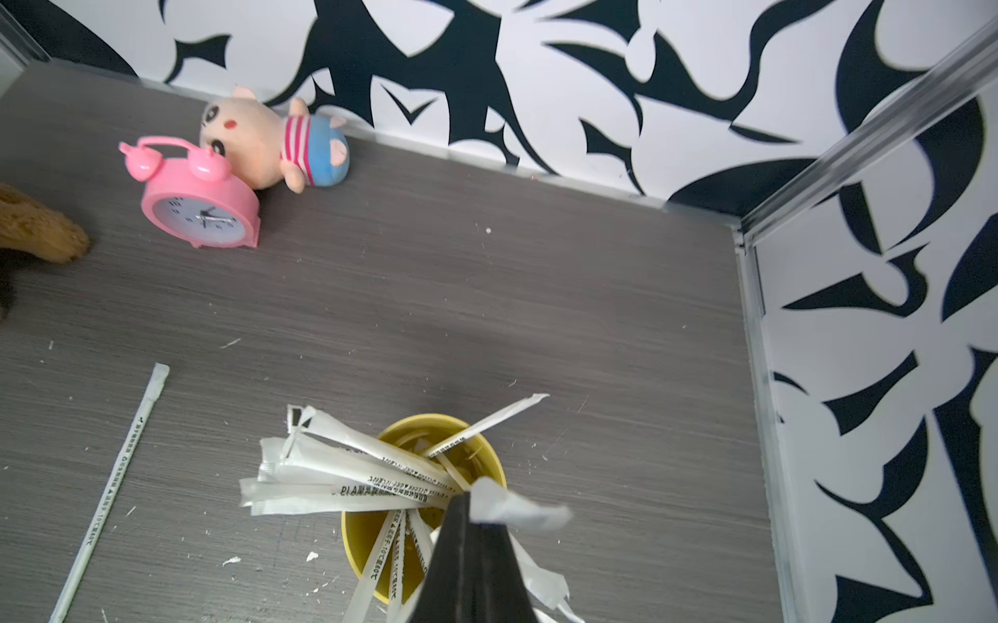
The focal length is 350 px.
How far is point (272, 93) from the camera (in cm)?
52.9
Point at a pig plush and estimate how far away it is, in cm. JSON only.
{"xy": [275, 148], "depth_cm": 42.4}
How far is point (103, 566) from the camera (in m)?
0.331
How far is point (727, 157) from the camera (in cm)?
49.3
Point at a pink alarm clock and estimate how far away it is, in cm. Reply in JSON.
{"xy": [199, 202], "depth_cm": 37.9}
